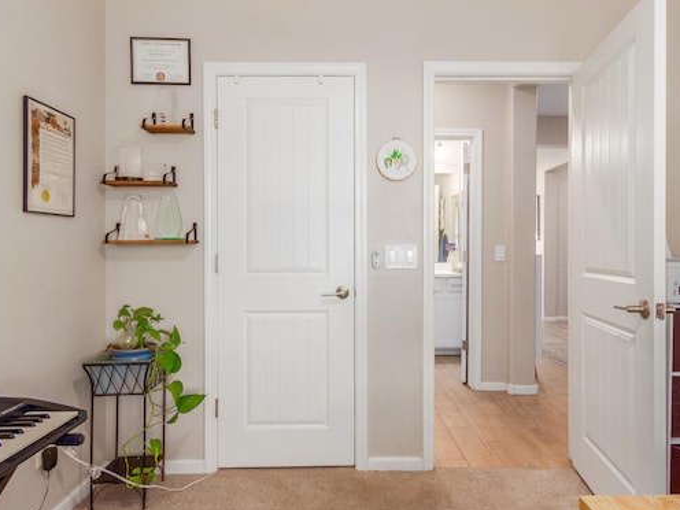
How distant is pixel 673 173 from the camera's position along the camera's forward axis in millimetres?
2504

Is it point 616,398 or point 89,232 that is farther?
point 89,232

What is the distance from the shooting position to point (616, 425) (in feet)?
6.73

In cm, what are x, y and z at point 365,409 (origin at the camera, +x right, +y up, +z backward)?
(14, -82, -264)

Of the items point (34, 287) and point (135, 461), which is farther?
point (135, 461)

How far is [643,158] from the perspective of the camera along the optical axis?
1.81 m

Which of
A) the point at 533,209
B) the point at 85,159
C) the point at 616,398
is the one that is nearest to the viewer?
the point at 616,398

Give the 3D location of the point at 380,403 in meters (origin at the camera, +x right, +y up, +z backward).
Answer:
(0.22, -0.79, -2.64)

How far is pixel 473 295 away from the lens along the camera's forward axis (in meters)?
4.05

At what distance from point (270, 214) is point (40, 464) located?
1.47 m

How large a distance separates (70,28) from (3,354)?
1.47 metres

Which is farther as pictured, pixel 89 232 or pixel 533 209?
pixel 533 209

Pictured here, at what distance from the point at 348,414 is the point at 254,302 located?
0.78m

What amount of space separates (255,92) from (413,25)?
2.95ft

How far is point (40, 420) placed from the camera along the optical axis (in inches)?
58.1

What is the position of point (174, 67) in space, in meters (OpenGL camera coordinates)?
(-0.84, 0.96, -2.67)

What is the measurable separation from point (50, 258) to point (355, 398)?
156 cm

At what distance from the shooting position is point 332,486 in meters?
2.47

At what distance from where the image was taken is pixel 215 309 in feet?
8.81

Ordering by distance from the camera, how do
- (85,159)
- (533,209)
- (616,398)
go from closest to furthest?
(616,398) < (85,159) < (533,209)

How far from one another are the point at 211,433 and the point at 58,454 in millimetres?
689

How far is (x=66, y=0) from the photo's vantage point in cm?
235

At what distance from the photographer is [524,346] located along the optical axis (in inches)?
155
